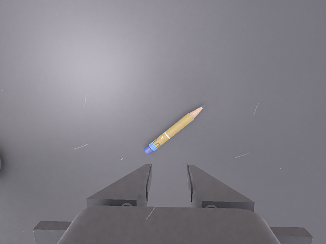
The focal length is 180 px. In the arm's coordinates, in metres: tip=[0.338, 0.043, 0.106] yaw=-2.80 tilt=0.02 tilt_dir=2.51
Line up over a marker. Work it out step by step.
Marker: pixel (172, 131)
Going straight down, the gripper lands at: (168, 131)
Offset right in the image ≈ 0.004 m
Offset up in the image ≈ 0.001 m
Image right, in the arm's axes = (cos(yaw), sin(yaw)) = (cos(-2.80), sin(-2.80)) = (-0.942, -0.335)
Image up, in the arm's axes = (-sin(yaw), cos(yaw)) = (0.335, -0.942)
Move = offset right · image right + offset up · image up = 0.004 · (-0.942, -0.335) + 0.001 · (0.335, -0.942) = (-0.003, -0.002) m
Target = tip + move = (0.338, 0.043) + (-0.003, -0.002) = (0.335, 0.041) m
Length of the move = √((-0.003)² + (-0.002)²) = 0.004 m
Lined up already (within 0.02 m)? 0.004 < 0.02, so yes
